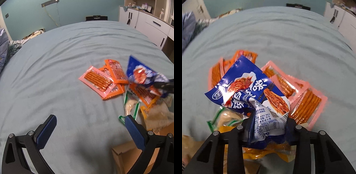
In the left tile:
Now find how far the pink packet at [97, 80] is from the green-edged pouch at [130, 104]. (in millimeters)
I'd say 118 millimeters.
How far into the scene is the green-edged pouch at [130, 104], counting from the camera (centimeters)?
Around 19.6 centimeters.
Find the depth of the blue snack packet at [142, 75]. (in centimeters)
About 15.8 centimeters.
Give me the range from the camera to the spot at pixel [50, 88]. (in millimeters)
Estimated at 248 millimeters.
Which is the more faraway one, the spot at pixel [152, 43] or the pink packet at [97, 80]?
The farther one is the spot at pixel [152, 43].
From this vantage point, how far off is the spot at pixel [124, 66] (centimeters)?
The camera is 27.3 centimeters from the spot at pixel [124, 66].
